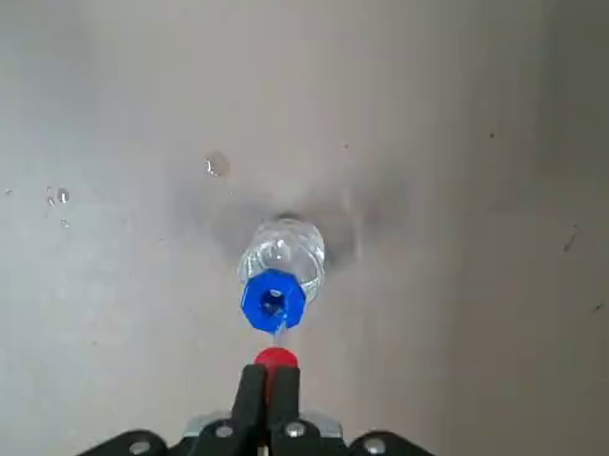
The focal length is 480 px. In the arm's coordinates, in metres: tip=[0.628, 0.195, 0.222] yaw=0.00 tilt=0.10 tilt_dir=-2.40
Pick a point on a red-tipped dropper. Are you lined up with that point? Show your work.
Red-tipped dropper: pixel (275, 359)
Going straight down, the gripper lands at: (300, 278)
Error right in the picture ≈ 0.000 m
Error up in the picture ≈ 0.009 m (measured in the arm's xy plane; from this camera angle, the point appears below the landing spot)
Picture right, in the arm's axes = (cos(yaw), sin(yaw)) = (cos(0.00), sin(0.00)) = (1.000, 0.000)
Picture up, in the arm's axes = (-sin(yaw), cos(yaw)) = (0.000, 1.000)
Move = error right × picture right + error up × picture up = 0.000 × (1.000, 0.000) + 0.009 × (0.000, 1.000) = (0.000, 0.009) m
New position = tip + move = (0.628, 0.195) + (0.000, 0.009) = (0.628, 0.204) m
Distance to move = √(0.000² + 0.009²) = 0.009 m
Lined up (within 0.02 m)? 0.009 < 0.02, so yes
